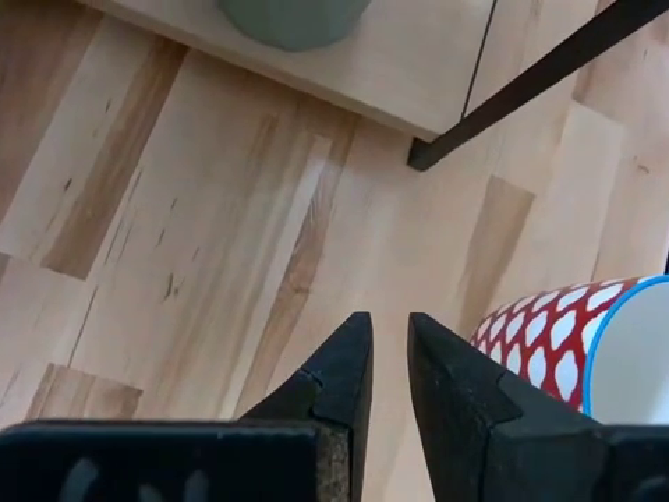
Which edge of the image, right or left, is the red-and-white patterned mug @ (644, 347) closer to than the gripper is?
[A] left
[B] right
[B]
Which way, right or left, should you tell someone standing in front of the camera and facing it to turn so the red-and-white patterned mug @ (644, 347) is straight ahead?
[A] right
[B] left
[B]
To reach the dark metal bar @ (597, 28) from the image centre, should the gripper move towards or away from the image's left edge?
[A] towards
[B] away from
[B]
